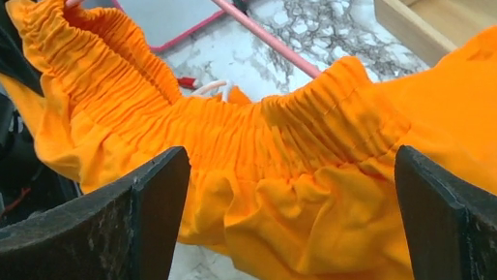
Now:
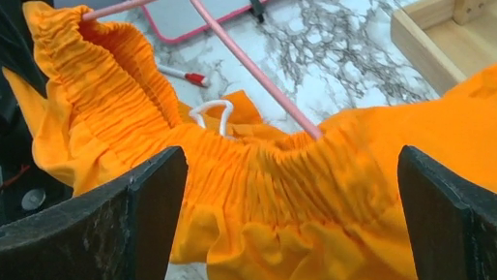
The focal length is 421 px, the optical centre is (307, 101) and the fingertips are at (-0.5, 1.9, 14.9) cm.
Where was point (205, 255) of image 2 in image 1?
[222, 219]
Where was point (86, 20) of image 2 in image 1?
[70, 7]
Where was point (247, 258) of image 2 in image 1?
[264, 215]
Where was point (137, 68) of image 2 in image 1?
[130, 53]
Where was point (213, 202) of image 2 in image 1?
[223, 166]
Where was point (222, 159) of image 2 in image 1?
[228, 124]
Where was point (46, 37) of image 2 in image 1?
[33, 30]
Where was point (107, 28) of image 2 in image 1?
[93, 14]
